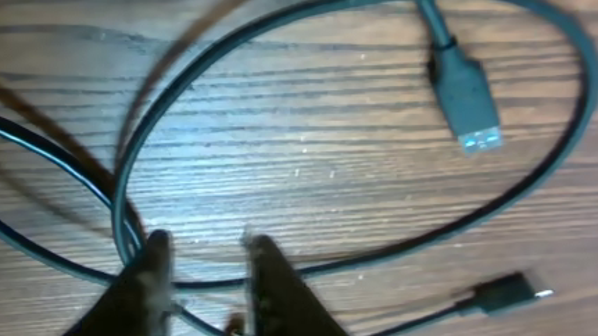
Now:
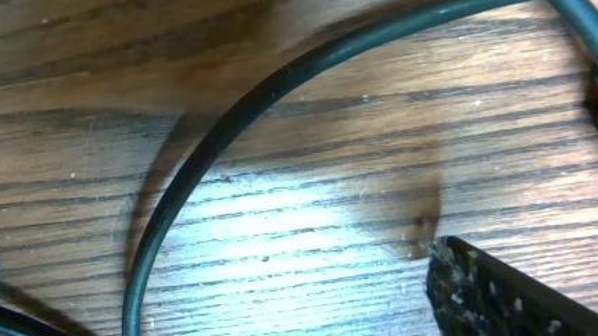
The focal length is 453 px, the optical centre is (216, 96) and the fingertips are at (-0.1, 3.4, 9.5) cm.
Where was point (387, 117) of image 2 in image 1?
[304, 58]
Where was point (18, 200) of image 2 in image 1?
[41, 87]
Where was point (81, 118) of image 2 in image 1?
[95, 34]
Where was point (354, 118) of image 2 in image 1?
[281, 56]
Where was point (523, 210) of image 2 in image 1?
[380, 128]
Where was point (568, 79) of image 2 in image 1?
[420, 47]
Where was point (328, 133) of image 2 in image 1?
[263, 64]
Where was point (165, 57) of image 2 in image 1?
[159, 0]
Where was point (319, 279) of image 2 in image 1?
[242, 162]
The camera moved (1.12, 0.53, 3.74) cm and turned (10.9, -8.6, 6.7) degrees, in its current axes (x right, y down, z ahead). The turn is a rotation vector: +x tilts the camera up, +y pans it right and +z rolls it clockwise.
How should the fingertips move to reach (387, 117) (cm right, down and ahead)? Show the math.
In image 1: (304, 58)
Lens distortion: small
With the camera's turn undone = (304, 58) rotated by (-10.9, 8.6, -6.7) degrees = (377, 130)
Disparity in y = 130 − 117 = 13 px
Pixels from centre = 130 − 96 = 34 px
Depth = (focal length × move down − pixels from centre × move ahead) ÷ disparity = (453 × 0.53 − 34 × 3.74) ÷ 13 = (240.09 − 127.16) ÷ 13 = 112.93 ÷ 13 = 8.7 cm
Right of the camera = (x − centre x) × depth ÷ focal length = (387 − 216) × 8.7 ÷ 453 = 3.3 cm
Down from the camera = (y − centre y) × depth ÷ focal length = (117 − 96) × 8.7 ÷ 453 = 0.4 cm
From the fingertips = (right, down, depth) − fingertips = (3.3, 0.4, 8.7) − (-0.1, 3.4, 9.5) = (3.4, -3.0, -0.8) cm
Between the fingers? no
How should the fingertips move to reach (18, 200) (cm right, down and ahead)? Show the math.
In image 1: (41, 87)
Lens distortion: small
With the camera's turn undone = (41, 87) rotated by (-10.9, 8.6, -6.7) degrees = (118, 189)
Disparity in x = 118 − 18 = 100 px
Pixels from centre = 118 − 216 = -98 px
Depth = (focal length × move right − pixels from centre × move ahead) ÷ disparity = (453 × 1.12 − (-98) × 3.74) ÷ 100 = (507.36 − (-366.52)) ÷ 100 = 873.88 ÷ 100 = 8.7 cm
Right of the camera = (x − centre x) × depth ÷ focal length = (18 − 216) × 8.7 ÷ 453 = -3.8 cm
Down from the camera = (y − centre y) × depth ÷ focal length = (200 − 96) × 8.7 ÷ 453 = 2.0 cm
From the fingertips = (right, down, depth) − fingertips = (-3.8, 2.0, 8.7) − (-0.1, 3.4, 9.5) = (-3.7, -1.4, -0.8) cm
Between the fingers? maybe
